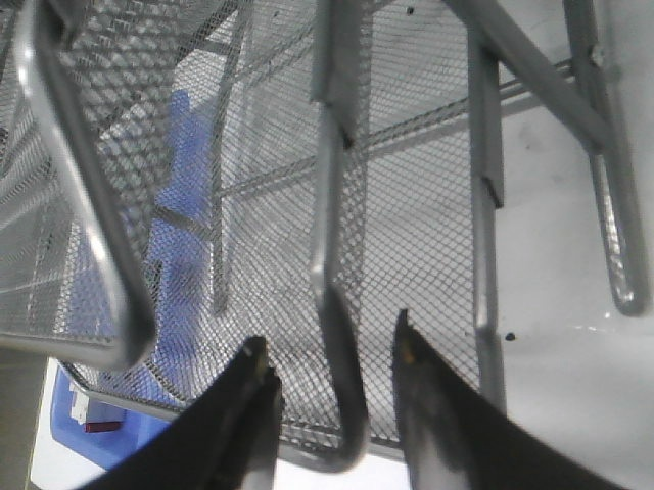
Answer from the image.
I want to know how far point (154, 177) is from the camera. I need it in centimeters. 10.3 cm.
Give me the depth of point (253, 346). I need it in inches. 4.1 in.
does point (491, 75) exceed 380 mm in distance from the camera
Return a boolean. False
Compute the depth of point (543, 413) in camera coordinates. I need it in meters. 0.193 m.
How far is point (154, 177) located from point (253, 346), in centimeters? 4.0 cm.
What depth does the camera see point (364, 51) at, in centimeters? 11.9 cm.
